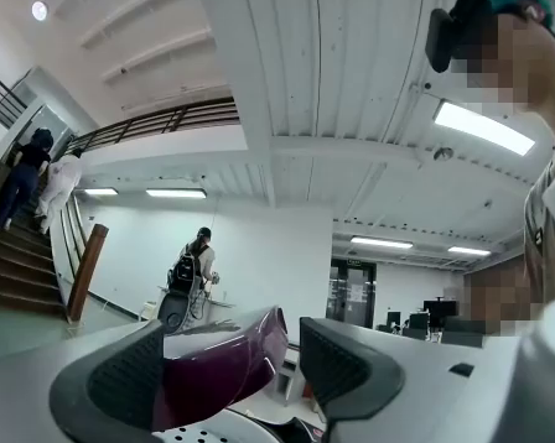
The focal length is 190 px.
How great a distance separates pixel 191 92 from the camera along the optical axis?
4.61m

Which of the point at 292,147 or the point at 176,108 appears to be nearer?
the point at 292,147

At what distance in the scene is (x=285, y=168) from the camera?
256.6 cm

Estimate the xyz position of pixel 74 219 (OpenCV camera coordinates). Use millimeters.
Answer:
(-3017, -62, 1813)

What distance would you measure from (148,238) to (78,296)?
5.867 feet

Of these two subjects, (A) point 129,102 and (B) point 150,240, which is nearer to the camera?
(B) point 150,240

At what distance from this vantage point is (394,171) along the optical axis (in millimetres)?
2309

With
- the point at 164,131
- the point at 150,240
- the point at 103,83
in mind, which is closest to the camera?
the point at 164,131

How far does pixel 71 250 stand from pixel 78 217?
0.56m

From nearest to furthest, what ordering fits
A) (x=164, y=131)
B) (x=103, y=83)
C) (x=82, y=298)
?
(x=82, y=298)
(x=164, y=131)
(x=103, y=83)

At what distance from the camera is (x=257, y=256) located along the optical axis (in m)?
2.82

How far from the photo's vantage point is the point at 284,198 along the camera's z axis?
3226mm

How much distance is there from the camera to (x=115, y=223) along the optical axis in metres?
3.18

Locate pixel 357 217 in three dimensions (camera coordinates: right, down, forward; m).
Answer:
(1.511, -0.086, 3.551)

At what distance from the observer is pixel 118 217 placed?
3236 mm

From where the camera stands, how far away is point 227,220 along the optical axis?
10.133 ft

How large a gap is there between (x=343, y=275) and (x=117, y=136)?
6638 mm

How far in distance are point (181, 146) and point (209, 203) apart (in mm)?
1325

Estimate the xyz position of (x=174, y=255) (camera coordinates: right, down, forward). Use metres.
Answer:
(-1.754, 0.591, 2.848)

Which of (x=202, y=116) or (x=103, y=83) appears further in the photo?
(x=103, y=83)

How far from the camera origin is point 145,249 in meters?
2.91

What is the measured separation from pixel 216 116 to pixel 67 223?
2968 millimetres

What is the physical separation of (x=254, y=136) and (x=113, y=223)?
12.466 feet
